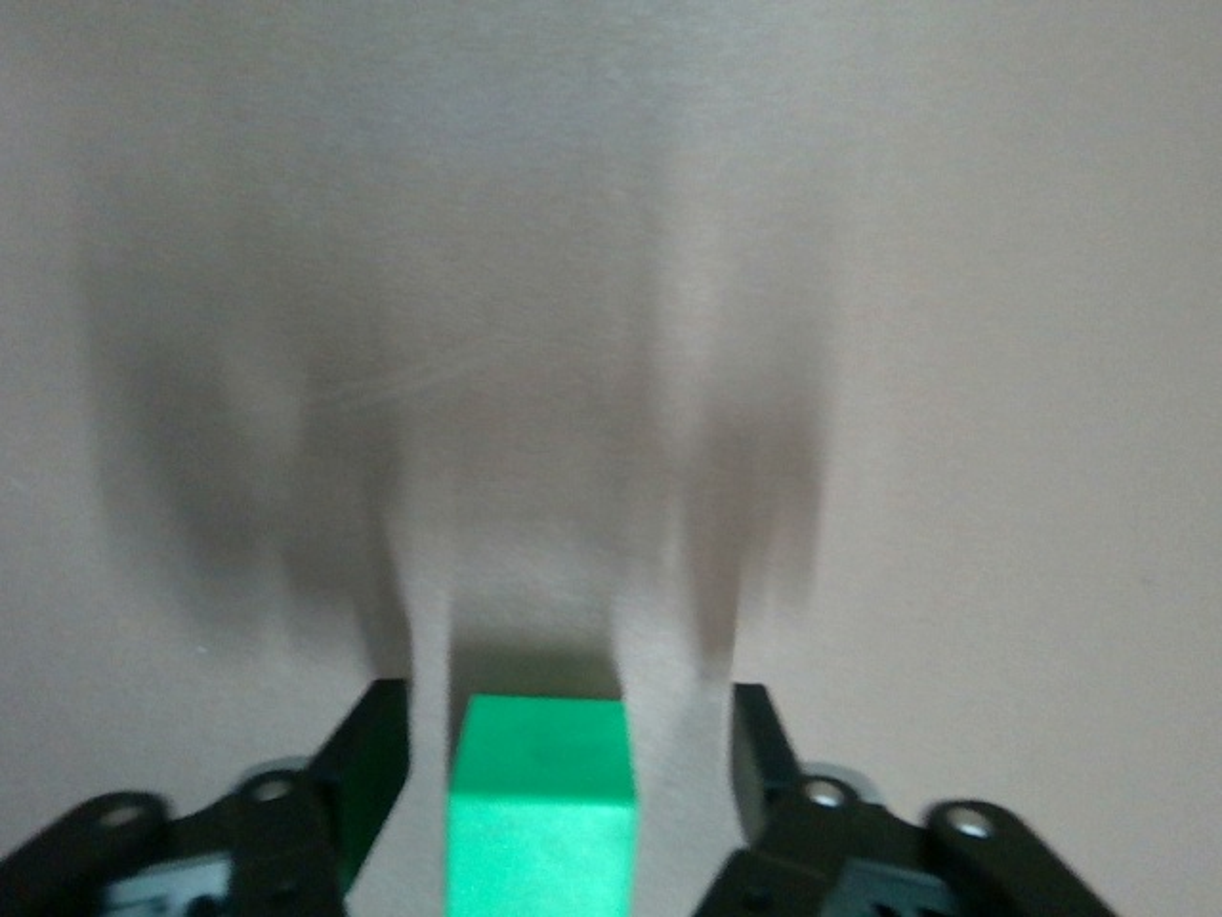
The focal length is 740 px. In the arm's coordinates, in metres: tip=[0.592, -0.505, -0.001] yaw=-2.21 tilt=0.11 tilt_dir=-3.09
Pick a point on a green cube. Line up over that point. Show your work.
Green cube: at (541, 803)
Where the gripper would land: (570, 746)
Gap right in the picture ≈ -0.005 m
Gap up in the picture ≈ 0.009 m, ignoring height (the point only appears below the landing spot because of the viewpoint)
Picture right, in the arm's axes = (cos(yaw), sin(yaw)) = (cos(-2.21), sin(-2.21)) = (-0.597, -0.803)
Picture up, in the arm's axes = (-sin(yaw), cos(yaw)) = (0.803, -0.597)
Move = gap right * picture right + gap up * picture up = -0.005 * (-0.597, -0.803) + 0.009 * (0.803, -0.597) = (0.010, -0.001) m
New position = tip + move = (0.592, -0.505) + (0.010, -0.001) = (0.602, -0.506) m
Length of the move = sqrt(0.010^2 + (-0.001)^2) = 0.010 m
Lined up before moving (within 0.02 m)? 0.010 < 0.02, so yes
